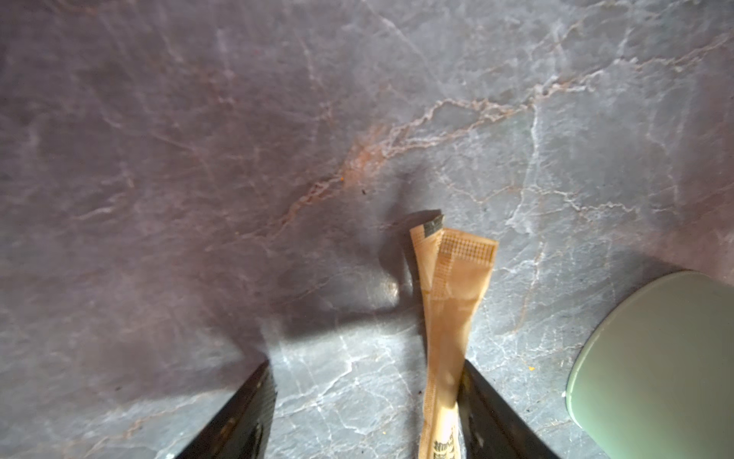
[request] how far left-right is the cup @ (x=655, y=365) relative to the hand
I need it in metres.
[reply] Maybe 0.125 metres right.
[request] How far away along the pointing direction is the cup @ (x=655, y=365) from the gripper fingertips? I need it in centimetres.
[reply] That'd be 1.1 centimetres.
